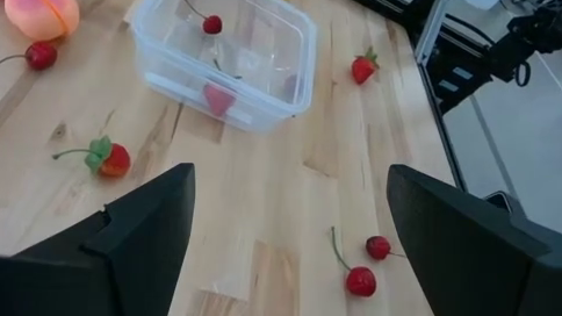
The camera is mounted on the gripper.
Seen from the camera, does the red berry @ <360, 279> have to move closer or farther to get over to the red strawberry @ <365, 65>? farther
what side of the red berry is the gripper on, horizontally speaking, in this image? left
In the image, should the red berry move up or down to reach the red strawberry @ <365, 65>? up
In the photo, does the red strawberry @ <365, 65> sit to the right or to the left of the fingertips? right
